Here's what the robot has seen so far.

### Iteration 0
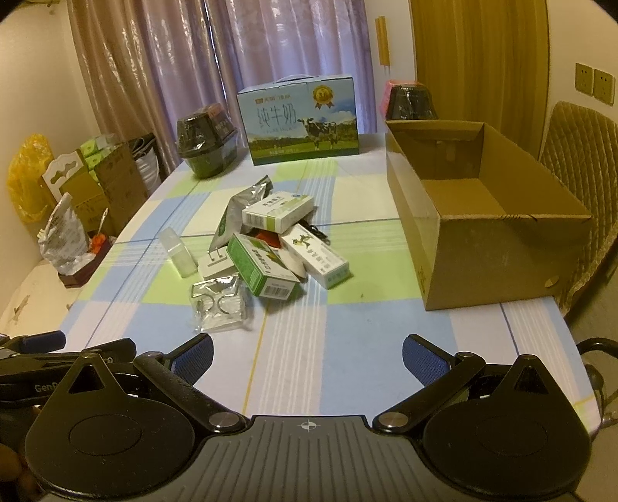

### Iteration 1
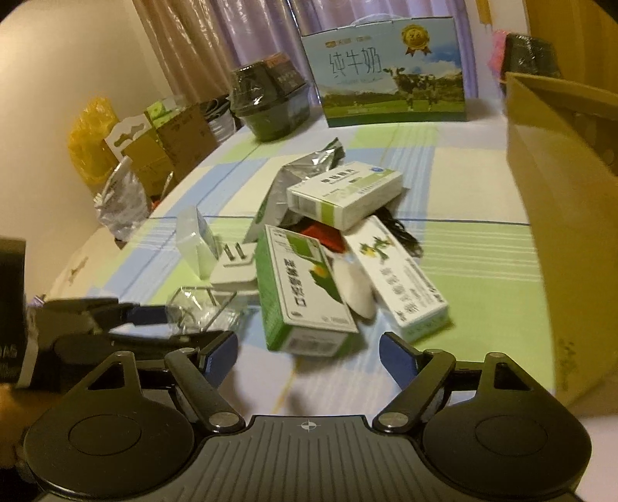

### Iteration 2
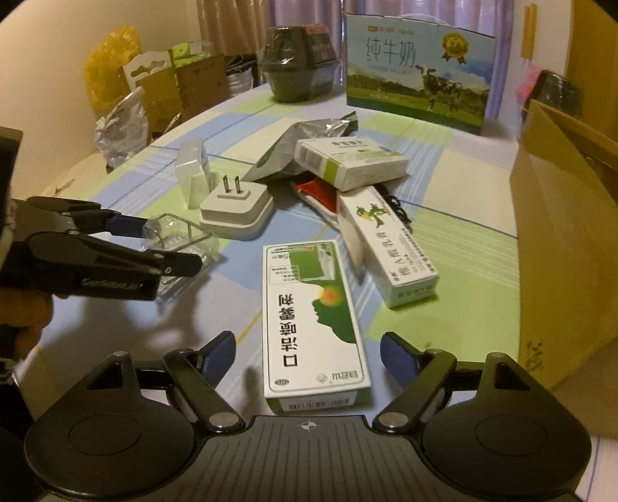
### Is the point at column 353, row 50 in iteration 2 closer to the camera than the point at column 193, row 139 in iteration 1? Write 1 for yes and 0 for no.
1

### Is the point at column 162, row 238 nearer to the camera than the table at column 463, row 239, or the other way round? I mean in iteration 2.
The point at column 162, row 238.

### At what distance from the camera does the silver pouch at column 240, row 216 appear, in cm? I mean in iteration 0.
~46.3 cm.

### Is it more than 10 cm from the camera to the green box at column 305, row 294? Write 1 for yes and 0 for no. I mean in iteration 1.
1

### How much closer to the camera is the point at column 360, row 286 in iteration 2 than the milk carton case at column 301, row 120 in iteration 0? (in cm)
40.3 cm.

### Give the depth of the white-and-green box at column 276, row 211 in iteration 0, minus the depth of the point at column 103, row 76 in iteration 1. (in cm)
-72.2 cm.

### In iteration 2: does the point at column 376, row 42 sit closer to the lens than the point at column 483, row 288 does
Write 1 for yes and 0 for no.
0

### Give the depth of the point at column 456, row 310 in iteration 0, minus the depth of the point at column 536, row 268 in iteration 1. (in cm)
11.5 cm.

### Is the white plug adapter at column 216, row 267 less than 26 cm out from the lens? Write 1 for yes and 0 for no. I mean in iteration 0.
0

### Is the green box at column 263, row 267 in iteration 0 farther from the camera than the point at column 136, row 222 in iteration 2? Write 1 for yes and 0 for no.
1

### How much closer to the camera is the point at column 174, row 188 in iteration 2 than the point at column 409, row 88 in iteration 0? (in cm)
18.0 cm.

